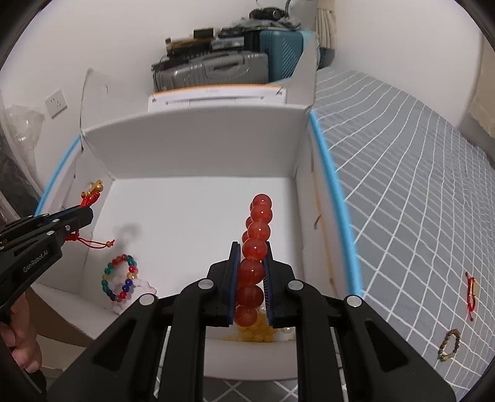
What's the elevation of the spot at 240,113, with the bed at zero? 12.7 centimeters.
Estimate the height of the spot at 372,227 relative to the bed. 0.0 centimeters.
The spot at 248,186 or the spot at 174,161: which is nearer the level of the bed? The spot at 248,186.
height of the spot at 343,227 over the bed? 11.8 centimeters.
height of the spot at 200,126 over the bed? 11.0 centimeters.
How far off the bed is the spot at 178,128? 11.0 centimeters.
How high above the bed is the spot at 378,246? 0.0 centimeters.
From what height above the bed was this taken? 21.4 centimeters.
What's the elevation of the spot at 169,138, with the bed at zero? 9.6 centimeters.
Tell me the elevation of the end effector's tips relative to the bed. 9.1 centimeters.
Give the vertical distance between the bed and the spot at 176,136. 9.8 centimeters.
